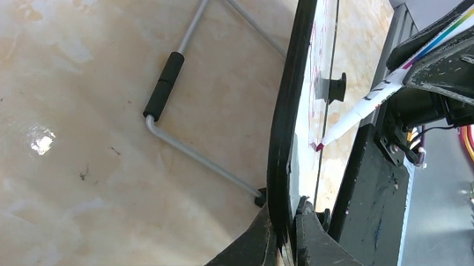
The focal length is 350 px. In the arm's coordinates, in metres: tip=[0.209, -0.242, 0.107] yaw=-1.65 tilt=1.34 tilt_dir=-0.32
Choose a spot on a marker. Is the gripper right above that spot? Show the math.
Marker: pixel (366, 106)
Where the gripper would land: (173, 236)
Offset right in the image ≈ 0.055 m
Offset up in the image ≈ 0.071 m
Image right, in the arm's axes = (cos(yaw), sin(yaw)) = (cos(-1.65), sin(-1.65)) = (-0.079, -0.997)
Image up, in the arm's axes = (-sin(yaw), cos(yaw)) = (0.997, -0.079)
Move = offset right × image right + offset up × image up = 0.055 × (-0.079, -0.997) + 0.071 × (0.997, -0.079) = (0.066, -0.060) m
Goal = tip + move = (0.209, -0.242) + (0.066, -0.060) = (0.275, -0.302) m
Distance to move = √(0.066² + (-0.060)²) = 0.089 m
Lined up (within 0.02 m)? 0.089 ≥ 0.02, so no
